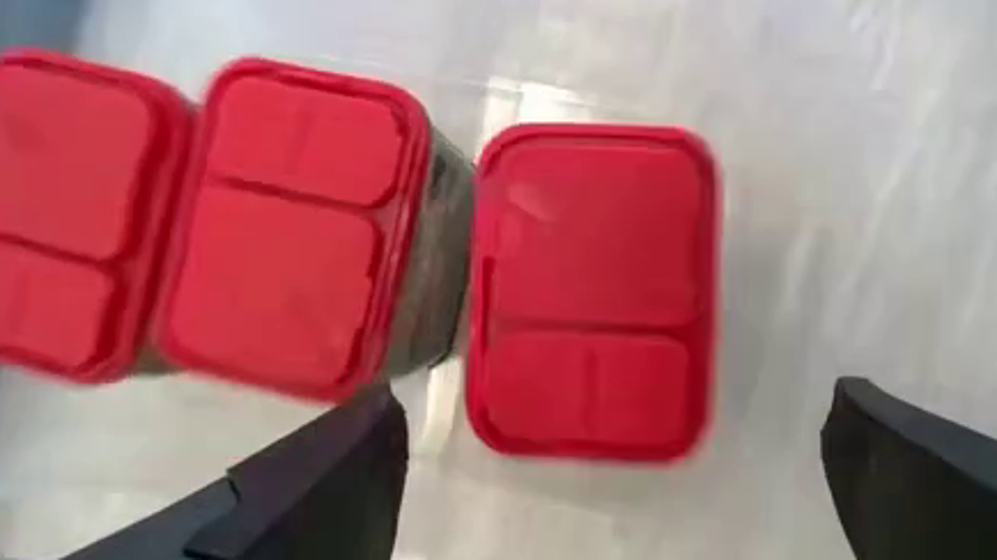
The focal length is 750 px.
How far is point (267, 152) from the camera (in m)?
0.14
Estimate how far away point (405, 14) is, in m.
0.23
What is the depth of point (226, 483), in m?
0.07
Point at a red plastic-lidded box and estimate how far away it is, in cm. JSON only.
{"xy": [596, 191], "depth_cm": 14.3}
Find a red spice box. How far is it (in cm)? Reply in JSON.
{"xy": [315, 274], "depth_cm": 14.4}
